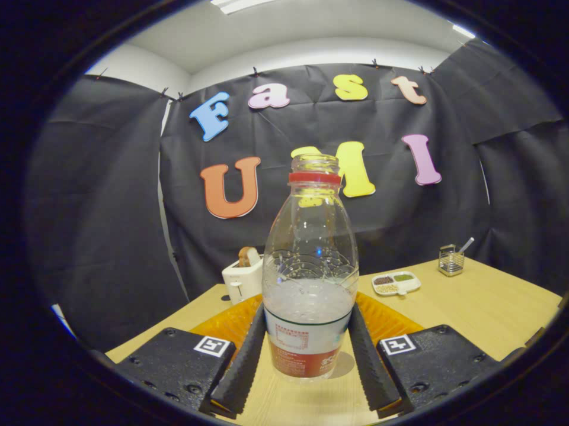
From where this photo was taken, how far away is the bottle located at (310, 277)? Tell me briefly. Estimated at 0.093 metres.
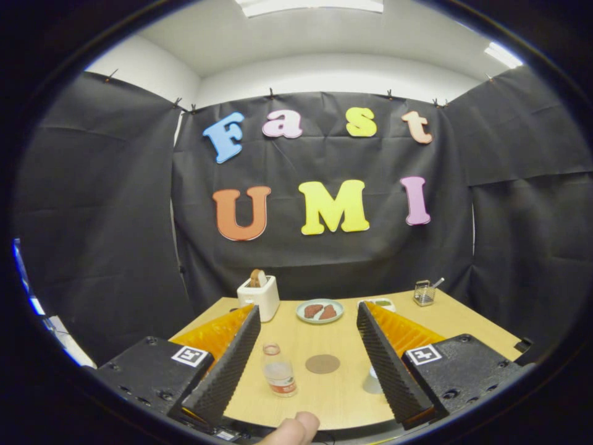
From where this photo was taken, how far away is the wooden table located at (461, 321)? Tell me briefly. Estimated at 0.462 metres.
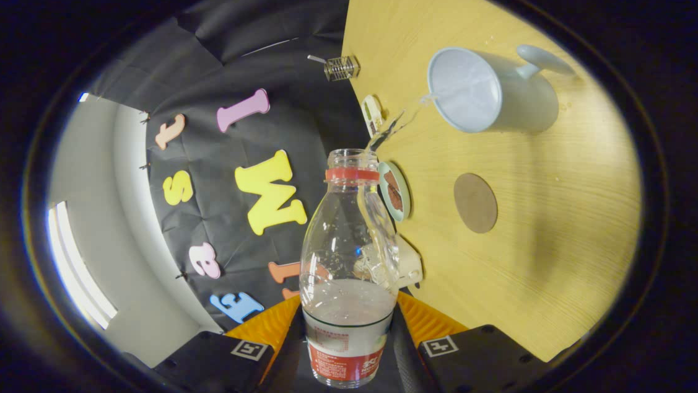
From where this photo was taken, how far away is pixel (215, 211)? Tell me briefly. Estimated at 0.874 metres.
